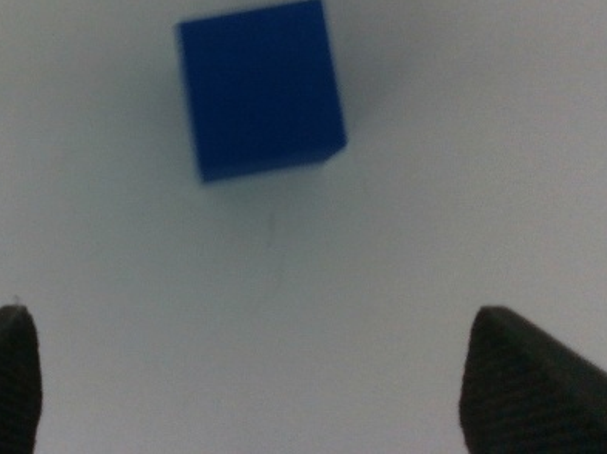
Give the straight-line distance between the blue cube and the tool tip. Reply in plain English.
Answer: 115 millimeters, roughly.
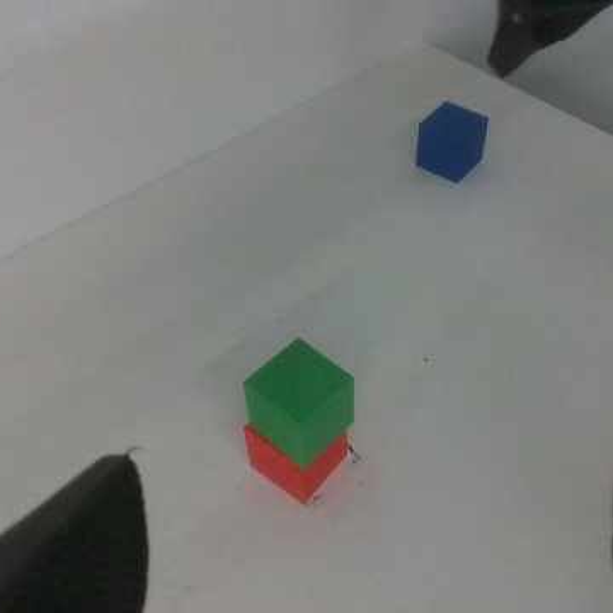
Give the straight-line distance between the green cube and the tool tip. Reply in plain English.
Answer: 354 millimeters, roughly.
